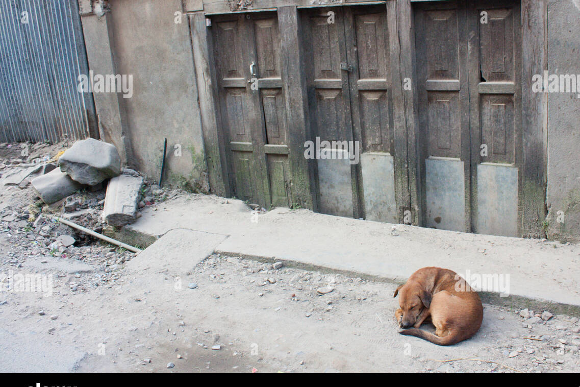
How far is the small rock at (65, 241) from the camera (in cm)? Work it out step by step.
Opposite edges: (56, 240), (75, 240)
Actual span ≈ 22.4 cm
Apparent span = 75 − 56 = 19 px
Focal length ≈ 580 px
Depth = focal length × actual span ÷ apparent span = 580 × 22.4 ÷ 19 = 683.8 cm
